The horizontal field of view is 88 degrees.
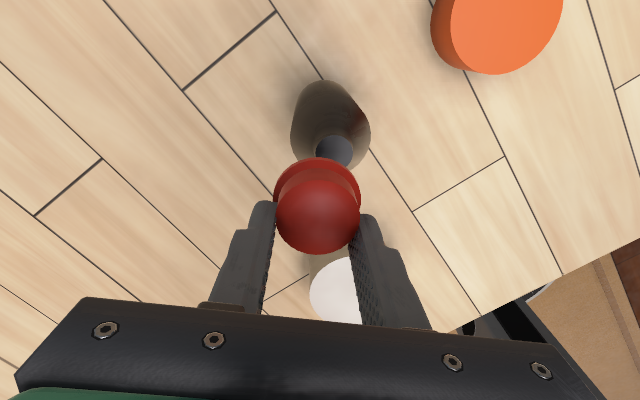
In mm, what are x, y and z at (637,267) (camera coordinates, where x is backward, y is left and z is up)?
(-1415, -1349, -287)

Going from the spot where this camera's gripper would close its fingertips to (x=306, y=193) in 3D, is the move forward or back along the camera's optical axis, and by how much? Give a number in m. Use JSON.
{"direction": "back", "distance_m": 0.024}

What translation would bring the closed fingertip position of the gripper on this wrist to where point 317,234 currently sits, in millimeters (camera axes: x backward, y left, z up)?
(17, -2, -3)

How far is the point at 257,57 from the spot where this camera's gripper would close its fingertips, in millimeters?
225

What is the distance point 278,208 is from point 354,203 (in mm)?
33

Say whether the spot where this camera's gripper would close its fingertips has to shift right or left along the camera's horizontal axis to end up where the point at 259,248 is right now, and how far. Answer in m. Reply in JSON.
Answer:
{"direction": "left", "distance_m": 0.019}

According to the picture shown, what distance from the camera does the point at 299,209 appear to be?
0.14 metres

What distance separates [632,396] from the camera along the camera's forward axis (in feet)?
5.79

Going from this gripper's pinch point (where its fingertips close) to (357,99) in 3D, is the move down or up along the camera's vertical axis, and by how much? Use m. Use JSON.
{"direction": "up", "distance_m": 0.115}

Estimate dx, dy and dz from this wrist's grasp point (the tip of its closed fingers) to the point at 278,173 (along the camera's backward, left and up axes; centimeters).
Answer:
(-20.9, 4.4, 4.2)

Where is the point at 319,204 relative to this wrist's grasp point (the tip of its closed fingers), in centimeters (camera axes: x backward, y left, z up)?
(2.3, -0.3, 1.0)

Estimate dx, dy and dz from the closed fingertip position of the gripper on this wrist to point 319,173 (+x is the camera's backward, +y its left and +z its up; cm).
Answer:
(1.6, -0.3, 2.4)

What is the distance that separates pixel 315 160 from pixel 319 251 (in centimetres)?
4.2

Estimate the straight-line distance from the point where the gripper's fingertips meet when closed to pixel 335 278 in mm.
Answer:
214

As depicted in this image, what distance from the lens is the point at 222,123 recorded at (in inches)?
13.70

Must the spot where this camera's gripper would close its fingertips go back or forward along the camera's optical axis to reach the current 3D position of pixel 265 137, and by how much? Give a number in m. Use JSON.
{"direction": "forward", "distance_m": 0.191}

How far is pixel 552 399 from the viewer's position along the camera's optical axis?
6.7cm

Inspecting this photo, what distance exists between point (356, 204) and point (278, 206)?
34 mm

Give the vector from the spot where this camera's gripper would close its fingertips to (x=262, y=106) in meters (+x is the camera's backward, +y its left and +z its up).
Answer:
(-0.177, 0.056, 0.108)

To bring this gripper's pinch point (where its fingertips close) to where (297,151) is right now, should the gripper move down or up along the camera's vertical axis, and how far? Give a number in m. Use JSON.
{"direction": "up", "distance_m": 0.048}
